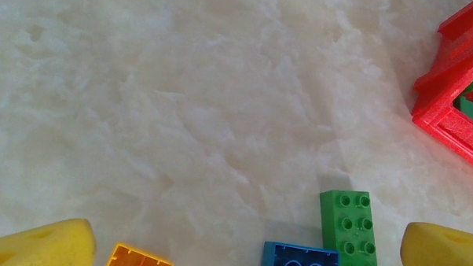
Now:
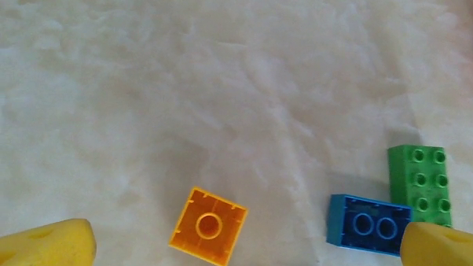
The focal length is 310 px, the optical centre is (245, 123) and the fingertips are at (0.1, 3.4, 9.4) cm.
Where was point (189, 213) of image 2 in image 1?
out of view
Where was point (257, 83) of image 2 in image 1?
[194, 131]
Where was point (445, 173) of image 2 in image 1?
[370, 216]
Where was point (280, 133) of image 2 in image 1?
[215, 181]
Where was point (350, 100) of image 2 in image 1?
[285, 147]
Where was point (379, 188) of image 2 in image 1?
[312, 233]
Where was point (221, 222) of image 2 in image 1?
out of view
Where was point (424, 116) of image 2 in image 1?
[353, 161]
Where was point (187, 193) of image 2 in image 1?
[111, 249]
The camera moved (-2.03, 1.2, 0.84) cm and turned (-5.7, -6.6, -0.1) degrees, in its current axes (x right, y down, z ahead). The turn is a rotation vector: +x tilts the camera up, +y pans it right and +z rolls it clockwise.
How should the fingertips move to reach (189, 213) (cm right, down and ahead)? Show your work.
In image 1: out of view, so can't triangulate
Depth by eye ≈ 16.4 cm
Right of the camera = (x − centre x) × depth ÷ focal length = (189 − 245) × 16.4 ÷ 310 = -3.0 cm
Down from the camera = (y − centre y) × depth ÷ focal length = (213 − 123) × 16.4 ÷ 310 = 4.8 cm
From the fingertips = (right, down, depth) − fingertips = (-3.0, 4.8, 16.4) − (0.1, 3.4, 9.4) = (-3.1, 1.4, 7.0) cm
Between the fingers? no
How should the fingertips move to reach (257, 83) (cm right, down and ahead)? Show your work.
In image 1: (194, 131)
Lens distortion: small
With the camera's turn undone = (194, 131) rotated by (5.7, 6.6, 0.1) degrees = (230, 100)
Disparity in x = 230 − 257 = -27 px
Pixels from centre = 230 − 245 = -15 px
Depth = (focal length × move right − pixels from centre × move ahead) ÷ disparity = (310 × (-2.03) − (-15) × 0.84) ÷ (-27) = (-629.3 − (-12.6)) ÷ (-27) = -616.7 ÷ (-27) = 22.8 cm
Right of the camera = (x − centre x) × depth ÷ focal length = (257 − 245) × 22.8 ÷ 310 = 0.9 cm
Down from the camera = (y − centre y) × depth ÷ focal length = (83 − 123) × 22.8 ÷ 310 = -2.9 cm
From the fingertips = (right, down, depth) − fingertips = (0.9, -2.9, 22.8) − (0.1, 3.4, 9.4) = (0.8, -6.3, 13.4) cm
Between the fingers? no
